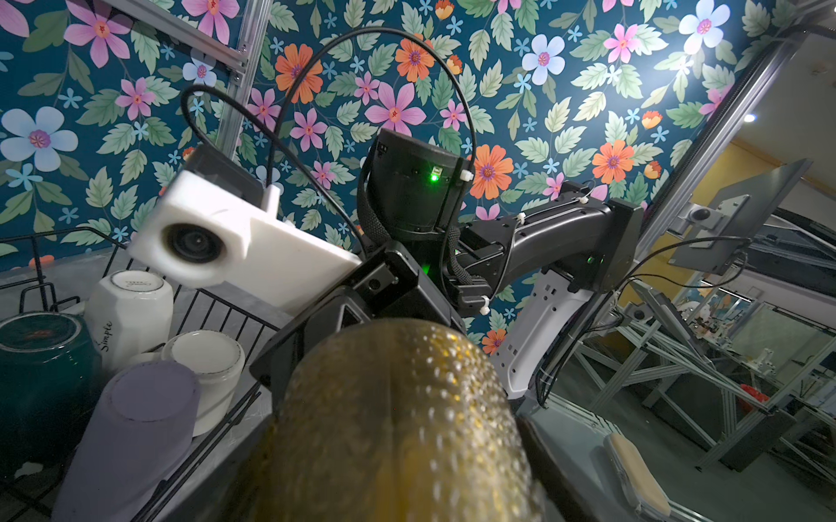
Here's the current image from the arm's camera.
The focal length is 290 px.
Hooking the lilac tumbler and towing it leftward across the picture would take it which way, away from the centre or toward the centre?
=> away from the centre
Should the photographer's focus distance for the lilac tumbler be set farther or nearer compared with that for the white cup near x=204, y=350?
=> nearer
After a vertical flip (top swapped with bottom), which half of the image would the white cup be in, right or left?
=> left
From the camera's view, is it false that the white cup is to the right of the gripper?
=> yes
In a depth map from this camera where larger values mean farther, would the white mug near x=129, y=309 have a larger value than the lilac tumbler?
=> yes
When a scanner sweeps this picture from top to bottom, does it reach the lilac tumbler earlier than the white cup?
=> no
